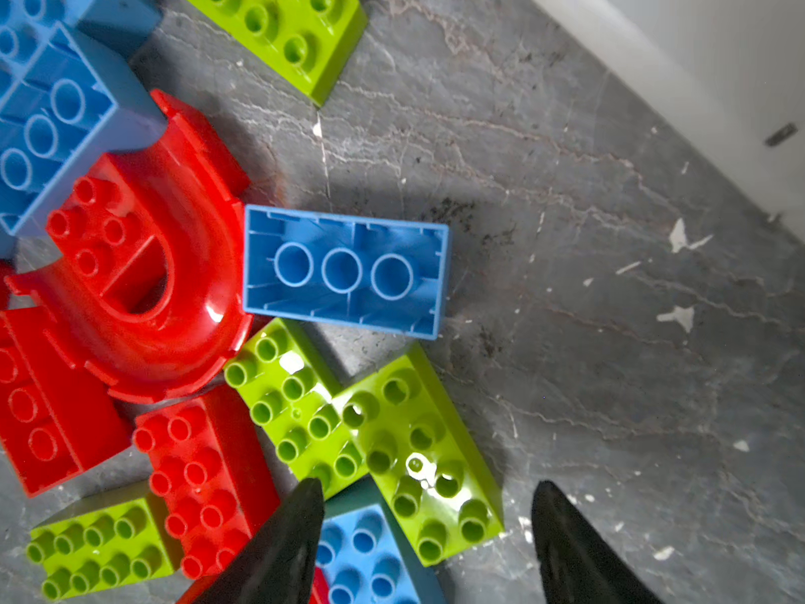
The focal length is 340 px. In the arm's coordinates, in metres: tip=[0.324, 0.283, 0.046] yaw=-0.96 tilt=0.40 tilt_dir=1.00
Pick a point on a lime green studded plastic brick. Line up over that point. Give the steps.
Lime green studded plastic brick: pixel (303, 36)
Spot straight below the gripper: (433, 461)
Gap right in the image ≈ -0.041 m
Gap up in the image ≈ 0.129 m
Image right, in the arm's axes = (cos(yaw), sin(yaw)) = (cos(-0.96), sin(-0.96)) = (0.574, -0.819)
Image up, in the arm's axes = (-sin(yaw), cos(yaw)) = (0.819, 0.574)
Move = gap right × image right + gap up × image up = -0.041 × (0.574, -0.819) + 0.129 × (0.819, 0.574) = (0.082, 0.108) m
Target = tip + move = (0.324, 0.283) + (0.082, 0.108) = (0.406, 0.391) m
Distance to move = √(0.082² + 0.108²) = 0.136 m
Lined up before moving (within 0.02 m)? 0.136 ≥ 0.02, so no
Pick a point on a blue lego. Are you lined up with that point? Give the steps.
Blue lego: pixel (336, 269)
Spot straight below the gripper: (433, 461)
Gap right in the image ≈ -0.030 m
Gap up in the image ≈ 0.059 m
Image right, in the arm's axes = (cos(yaw), sin(yaw)) = (cos(-0.96), sin(-0.96)) = (0.574, -0.819)
Image up, in the arm's axes = (-sin(yaw), cos(yaw)) = (0.819, 0.574)
Move = gap right × image right + gap up × image up = -0.030 × (0.574, -0.819) + 0.059 × (0.819, 0.574) = (0.031, 0.058) m
Target = tip + move = (0.324, 0.283) + (0.031, 0.058) = (0.355, 0.341) m
Distance to move = √(0.031² + 0.058²) = 0.066 m
Lined up (within 0.02 m)? 0.066 ≥ 0.02, so no
